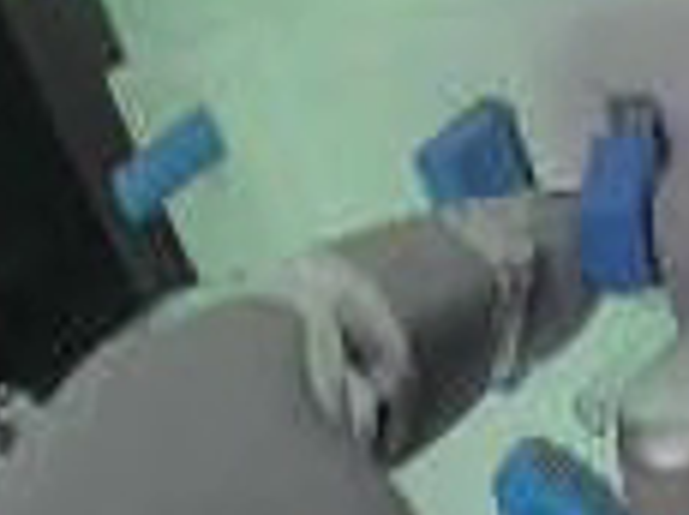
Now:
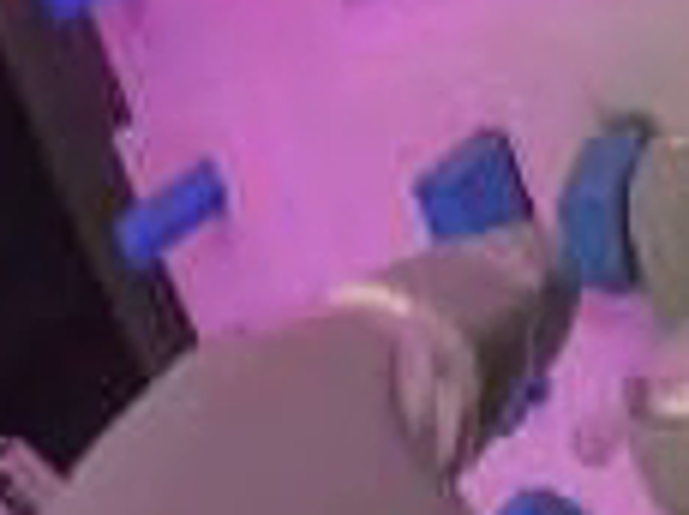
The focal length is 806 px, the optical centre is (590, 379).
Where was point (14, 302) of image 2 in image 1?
[13, 244]
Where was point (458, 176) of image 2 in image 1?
[458, 144]
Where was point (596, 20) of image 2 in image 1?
out of view
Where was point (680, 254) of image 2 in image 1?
[687, 241]
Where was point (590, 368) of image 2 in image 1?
[596, 332]
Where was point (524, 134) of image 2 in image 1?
[526, 106]
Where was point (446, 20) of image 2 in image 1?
out of view
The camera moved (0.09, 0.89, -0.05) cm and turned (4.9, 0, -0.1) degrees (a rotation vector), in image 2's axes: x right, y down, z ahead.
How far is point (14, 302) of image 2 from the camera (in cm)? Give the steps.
Match in image 1: (13, 244)
Lens distortion: too large to triangulate
Estimated depth ≈ 54.5 cm
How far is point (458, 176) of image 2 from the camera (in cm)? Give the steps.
Match in image 1: (458, 144)
Lens distortion: too large to triangulate
Estimated depth ≈ 14.8 cm
